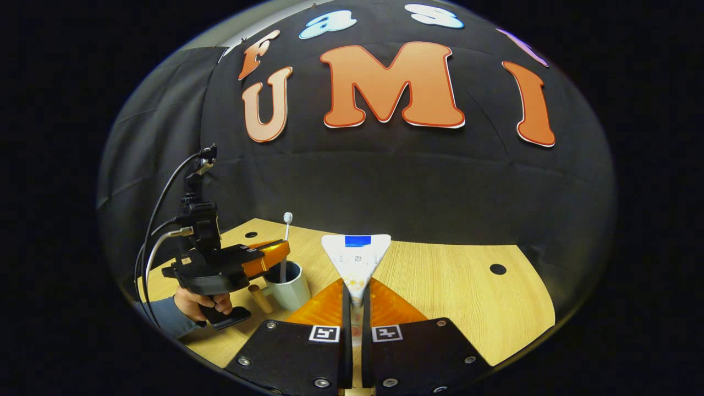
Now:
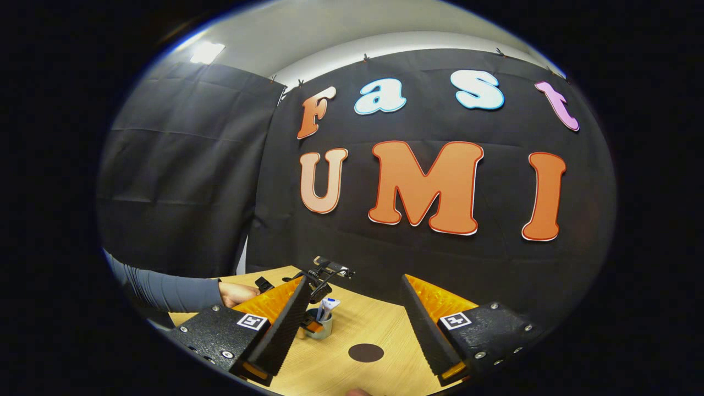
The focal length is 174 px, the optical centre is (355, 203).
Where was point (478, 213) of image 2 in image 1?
[461, 103]
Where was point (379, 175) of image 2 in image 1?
[331, 78]
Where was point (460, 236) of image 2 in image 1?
[446, 129]
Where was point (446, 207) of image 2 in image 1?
[420, 96]
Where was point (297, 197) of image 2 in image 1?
[244, 135]
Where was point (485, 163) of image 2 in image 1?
[455, 60]
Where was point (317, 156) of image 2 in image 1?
[259, 85]
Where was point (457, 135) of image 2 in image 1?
[418, 39]
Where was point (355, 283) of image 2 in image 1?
[327, 218]
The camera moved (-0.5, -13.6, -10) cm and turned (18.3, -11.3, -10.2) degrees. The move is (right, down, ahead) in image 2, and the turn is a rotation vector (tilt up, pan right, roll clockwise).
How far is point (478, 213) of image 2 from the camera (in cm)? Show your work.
In image 1: (461, 103)
Lens distortion: too large to triangulate
Depth ~ 36.5 cm
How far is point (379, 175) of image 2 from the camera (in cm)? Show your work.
In image 1: (331, 78)
Lens distortion: too large to triangulate
Depth ~ 52.5 cm
